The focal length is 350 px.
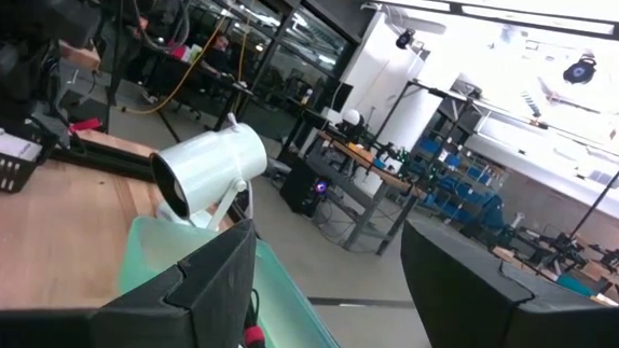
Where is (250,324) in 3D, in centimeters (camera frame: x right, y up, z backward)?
(-6.6, -16.8, -38.5)

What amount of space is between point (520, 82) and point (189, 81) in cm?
419.5

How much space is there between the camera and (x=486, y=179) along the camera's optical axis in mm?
4775

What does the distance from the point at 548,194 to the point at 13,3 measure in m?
5.274

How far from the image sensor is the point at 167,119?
155.02 inches

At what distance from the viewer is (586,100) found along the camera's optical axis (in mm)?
4392

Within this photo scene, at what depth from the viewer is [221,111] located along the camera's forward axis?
14.094 feet

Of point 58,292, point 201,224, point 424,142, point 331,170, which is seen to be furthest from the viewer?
point 424,142

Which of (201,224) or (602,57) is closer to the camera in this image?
(201,224)

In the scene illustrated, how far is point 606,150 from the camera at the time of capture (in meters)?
4.301

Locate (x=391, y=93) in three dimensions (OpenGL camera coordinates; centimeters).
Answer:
(119.5, 117.5, -510.0)

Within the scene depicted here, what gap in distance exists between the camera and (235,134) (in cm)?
53.8

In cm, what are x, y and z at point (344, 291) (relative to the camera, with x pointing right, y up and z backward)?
(25.9, -87.2, -259.2)

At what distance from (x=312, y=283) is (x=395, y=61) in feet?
12.199

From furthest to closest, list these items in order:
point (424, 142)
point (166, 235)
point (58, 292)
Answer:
1. point (424, 142)
2. point (166, 235)
3. point (58, 292)

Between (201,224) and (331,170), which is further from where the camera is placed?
(331,170)

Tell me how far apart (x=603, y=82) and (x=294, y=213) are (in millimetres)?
3828

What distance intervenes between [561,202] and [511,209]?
0.549 m

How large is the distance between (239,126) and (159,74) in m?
3.738

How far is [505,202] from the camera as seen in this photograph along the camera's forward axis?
4618 mm

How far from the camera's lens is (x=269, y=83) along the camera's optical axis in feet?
15.246

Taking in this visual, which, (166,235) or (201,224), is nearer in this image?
(166,235)

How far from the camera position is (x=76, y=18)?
1.190 feet
